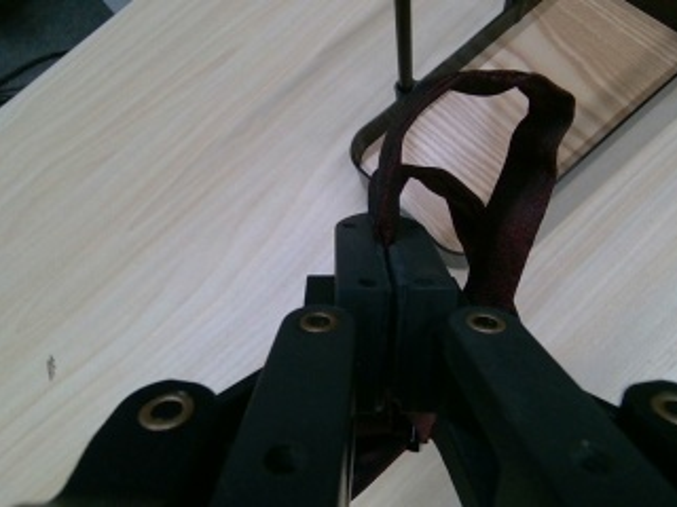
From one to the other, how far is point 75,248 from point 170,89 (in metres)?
0.14

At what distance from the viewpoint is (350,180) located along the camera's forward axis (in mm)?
291

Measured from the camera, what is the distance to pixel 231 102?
1.083ft

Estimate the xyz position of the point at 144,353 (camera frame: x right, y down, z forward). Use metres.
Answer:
(-0.119, 0.062, 0.283)

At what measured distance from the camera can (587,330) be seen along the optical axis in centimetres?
23.7

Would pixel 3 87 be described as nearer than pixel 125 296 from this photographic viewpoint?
No

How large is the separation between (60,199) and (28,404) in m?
0.14

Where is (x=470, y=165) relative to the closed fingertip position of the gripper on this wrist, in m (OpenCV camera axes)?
(0.067, -0.054, 0.161)

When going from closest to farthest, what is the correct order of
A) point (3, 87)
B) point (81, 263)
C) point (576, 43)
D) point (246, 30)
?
point (576, 43)
point (81, 263)
point (246, 30)
point (3, 87)

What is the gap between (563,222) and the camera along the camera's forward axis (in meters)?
0.26

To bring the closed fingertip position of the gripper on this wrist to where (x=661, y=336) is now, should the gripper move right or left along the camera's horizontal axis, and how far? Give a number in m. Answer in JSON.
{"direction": "right", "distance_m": 0.152}

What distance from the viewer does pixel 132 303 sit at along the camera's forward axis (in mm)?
296

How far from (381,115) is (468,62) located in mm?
64

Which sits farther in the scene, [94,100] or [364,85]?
[94,100]

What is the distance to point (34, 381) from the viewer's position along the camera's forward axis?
29.3 centimetres

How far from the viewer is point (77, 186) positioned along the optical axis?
1.097 feet

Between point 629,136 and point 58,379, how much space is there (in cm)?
37.7

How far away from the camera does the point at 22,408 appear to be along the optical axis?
11.35 inches

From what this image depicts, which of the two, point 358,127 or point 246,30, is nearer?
point 358,127

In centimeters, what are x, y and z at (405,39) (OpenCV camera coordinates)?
(3.8, -12.2, 26.0)

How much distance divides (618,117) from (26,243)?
0.40 m

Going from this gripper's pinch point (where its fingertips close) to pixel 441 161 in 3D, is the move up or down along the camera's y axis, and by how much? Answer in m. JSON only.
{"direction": "up", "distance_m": 0.058}

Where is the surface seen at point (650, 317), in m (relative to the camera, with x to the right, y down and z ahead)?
(0.161, 0.033, 0.233)

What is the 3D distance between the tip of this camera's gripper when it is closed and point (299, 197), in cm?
19.1

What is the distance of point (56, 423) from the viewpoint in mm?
281

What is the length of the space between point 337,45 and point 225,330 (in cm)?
21.3

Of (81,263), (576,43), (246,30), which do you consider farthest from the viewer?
(246,30)
